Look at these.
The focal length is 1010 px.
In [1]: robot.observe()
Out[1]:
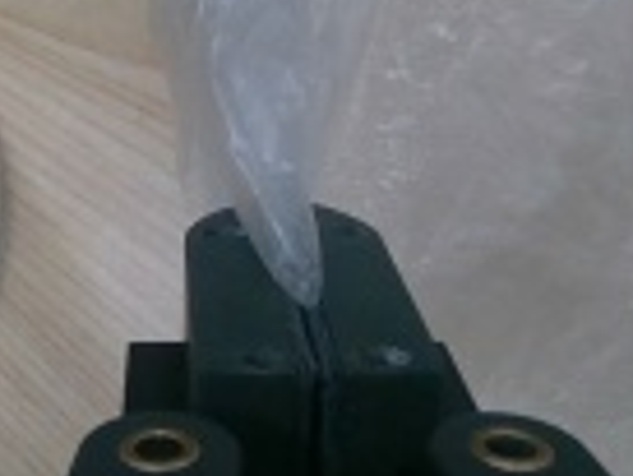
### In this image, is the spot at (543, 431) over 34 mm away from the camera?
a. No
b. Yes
b

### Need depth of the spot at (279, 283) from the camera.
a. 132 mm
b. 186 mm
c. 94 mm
c

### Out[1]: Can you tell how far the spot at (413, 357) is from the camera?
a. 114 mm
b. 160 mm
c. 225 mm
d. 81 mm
d

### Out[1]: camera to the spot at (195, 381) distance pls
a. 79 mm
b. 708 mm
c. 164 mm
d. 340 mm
a

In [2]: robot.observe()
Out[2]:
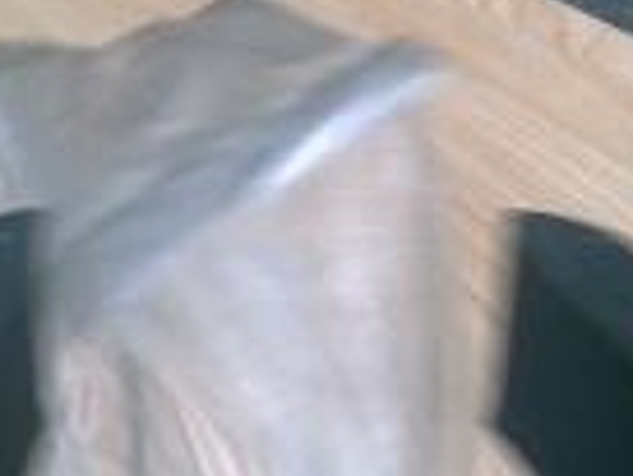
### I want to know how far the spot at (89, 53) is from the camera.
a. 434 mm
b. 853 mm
a

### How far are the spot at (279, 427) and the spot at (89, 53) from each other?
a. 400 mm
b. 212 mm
b

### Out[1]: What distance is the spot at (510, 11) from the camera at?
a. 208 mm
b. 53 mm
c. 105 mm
a

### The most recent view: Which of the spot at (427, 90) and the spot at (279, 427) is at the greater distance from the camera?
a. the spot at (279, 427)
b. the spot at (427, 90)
b

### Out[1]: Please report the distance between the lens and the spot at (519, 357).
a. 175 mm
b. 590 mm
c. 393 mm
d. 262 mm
a

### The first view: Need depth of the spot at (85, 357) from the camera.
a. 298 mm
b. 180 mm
b

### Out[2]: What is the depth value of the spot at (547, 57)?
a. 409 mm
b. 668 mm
a

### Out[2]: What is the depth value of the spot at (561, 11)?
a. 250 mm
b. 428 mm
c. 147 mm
b

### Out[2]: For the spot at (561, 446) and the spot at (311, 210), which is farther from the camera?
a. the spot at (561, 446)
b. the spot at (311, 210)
b

